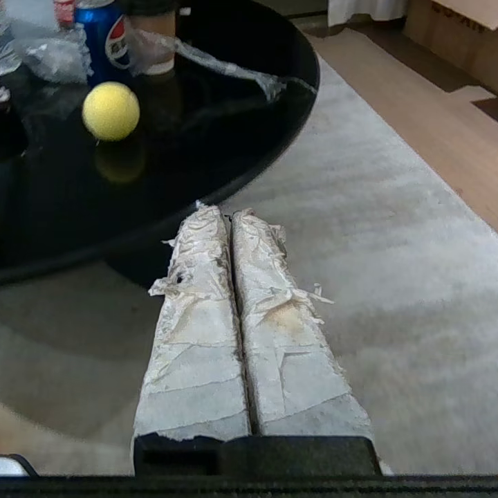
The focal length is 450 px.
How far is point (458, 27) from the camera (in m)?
1.459
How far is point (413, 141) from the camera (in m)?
1.239
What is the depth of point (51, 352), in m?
0.843
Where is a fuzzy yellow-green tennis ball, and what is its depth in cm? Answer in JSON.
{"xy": [111, 109], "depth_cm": 51.0}
